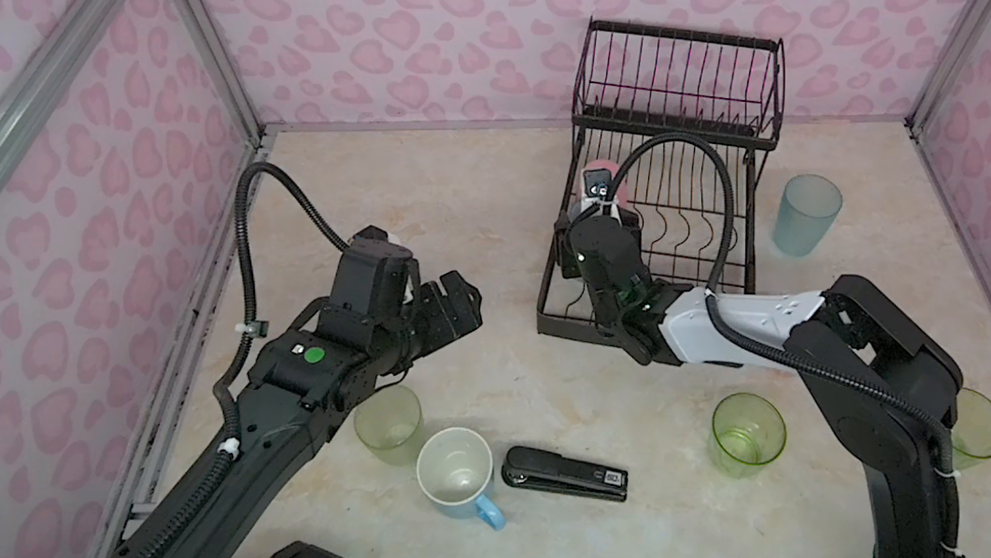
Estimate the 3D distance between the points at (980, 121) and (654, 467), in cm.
76.9
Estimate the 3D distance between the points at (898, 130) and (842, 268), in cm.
33.7
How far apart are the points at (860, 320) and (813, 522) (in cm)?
38.0
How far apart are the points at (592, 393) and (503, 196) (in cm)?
35.3
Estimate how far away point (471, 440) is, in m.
0.780
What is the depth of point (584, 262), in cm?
74.0
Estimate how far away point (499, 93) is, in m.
1.217
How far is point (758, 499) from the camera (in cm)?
83.7
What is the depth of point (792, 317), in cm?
57.3
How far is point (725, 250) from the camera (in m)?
0.715
